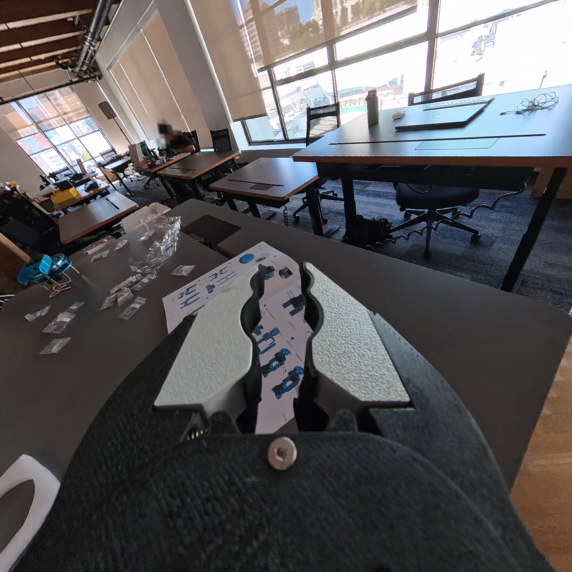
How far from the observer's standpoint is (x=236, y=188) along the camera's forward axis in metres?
2.267

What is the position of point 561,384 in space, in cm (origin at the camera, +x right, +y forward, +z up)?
(122.9, 107.1, -43.8)

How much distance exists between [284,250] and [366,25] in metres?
3.586

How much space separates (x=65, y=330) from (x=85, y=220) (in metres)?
2.733

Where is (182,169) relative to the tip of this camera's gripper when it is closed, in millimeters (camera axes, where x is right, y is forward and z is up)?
(-1365, 3016, 1523)

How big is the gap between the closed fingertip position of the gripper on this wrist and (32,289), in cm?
110.1

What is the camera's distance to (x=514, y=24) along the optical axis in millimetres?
1990

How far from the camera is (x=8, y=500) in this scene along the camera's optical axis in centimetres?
31.9

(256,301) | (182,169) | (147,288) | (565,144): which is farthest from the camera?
(182,169)

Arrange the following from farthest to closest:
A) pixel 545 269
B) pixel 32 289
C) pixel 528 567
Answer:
pixel 545 269 → pixel 32 289 → pixel 528 567

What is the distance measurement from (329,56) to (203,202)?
3.454 metres

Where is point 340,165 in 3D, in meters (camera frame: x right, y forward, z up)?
(0.294, 1.284, 0.645)

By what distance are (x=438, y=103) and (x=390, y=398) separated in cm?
182.8

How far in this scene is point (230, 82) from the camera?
4359 millimetres

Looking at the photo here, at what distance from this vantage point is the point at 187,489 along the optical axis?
0.045 meters

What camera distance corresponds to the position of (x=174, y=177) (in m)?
3.060

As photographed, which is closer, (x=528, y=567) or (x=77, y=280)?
(x=528, y=567)

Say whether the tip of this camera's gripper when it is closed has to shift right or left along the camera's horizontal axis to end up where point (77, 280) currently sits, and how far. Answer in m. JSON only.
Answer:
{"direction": "left", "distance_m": 0.679}

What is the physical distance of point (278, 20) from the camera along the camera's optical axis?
3222 mm

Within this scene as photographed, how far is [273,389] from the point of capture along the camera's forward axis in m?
0.333

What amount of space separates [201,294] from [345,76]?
3.894m

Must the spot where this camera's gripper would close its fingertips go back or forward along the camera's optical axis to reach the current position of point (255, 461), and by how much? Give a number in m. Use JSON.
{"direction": "back", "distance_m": 0.104}

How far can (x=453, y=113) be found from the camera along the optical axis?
3.674ft

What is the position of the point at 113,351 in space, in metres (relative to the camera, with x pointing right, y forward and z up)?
(-0.347, 0.482, -0.132)

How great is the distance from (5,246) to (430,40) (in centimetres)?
512.4

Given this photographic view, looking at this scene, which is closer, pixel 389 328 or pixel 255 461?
pixel 255 461

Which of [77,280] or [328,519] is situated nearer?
[328,519]
